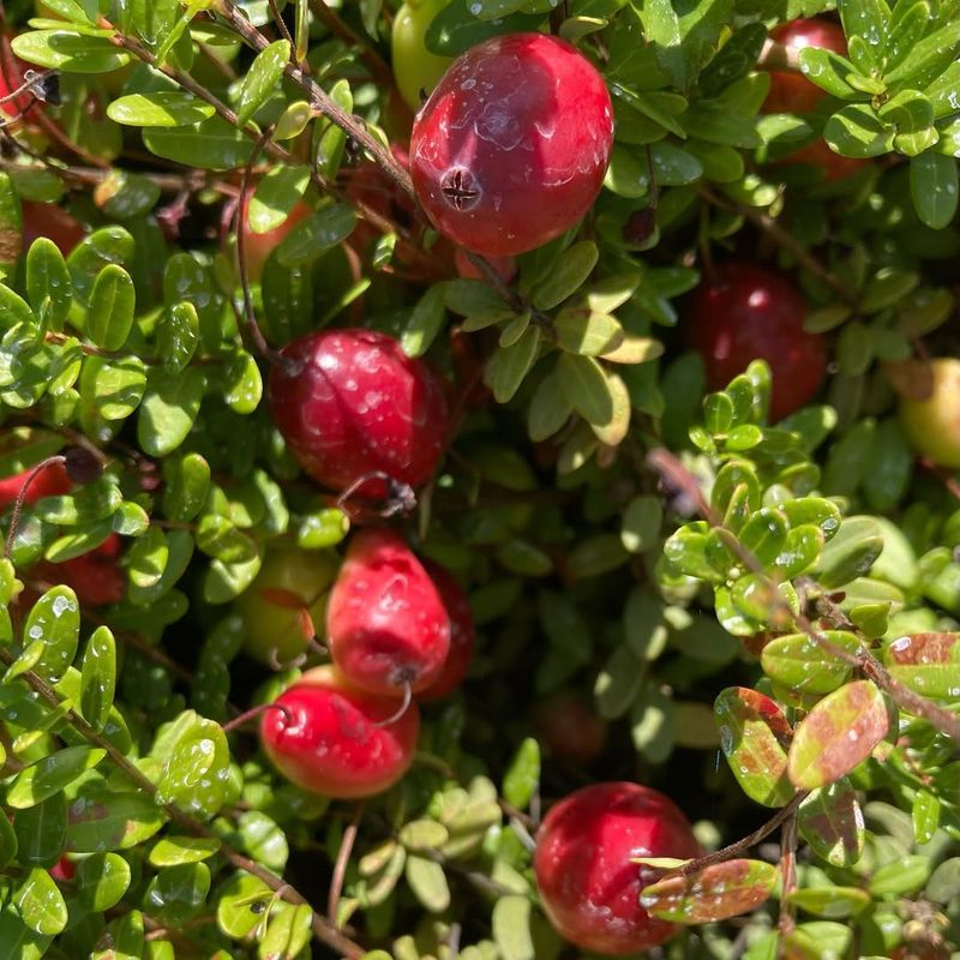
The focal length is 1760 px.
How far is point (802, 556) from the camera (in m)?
0.14
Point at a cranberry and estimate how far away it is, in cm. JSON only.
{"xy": [511, 144], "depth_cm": 14.1}
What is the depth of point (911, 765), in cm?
15.1
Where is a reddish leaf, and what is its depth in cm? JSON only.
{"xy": [712, 892], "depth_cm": 13.4}
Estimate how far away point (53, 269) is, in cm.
14.8
